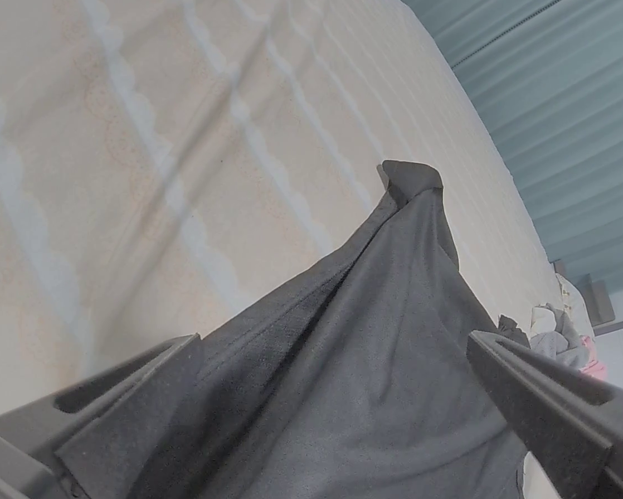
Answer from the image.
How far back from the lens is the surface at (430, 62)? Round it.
0.70 metres
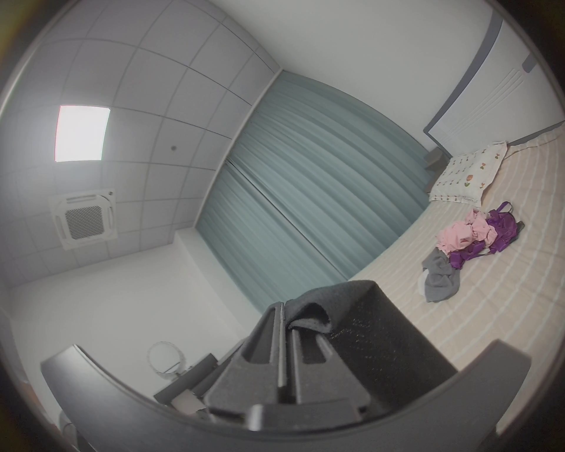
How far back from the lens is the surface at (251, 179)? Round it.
2.16 metres
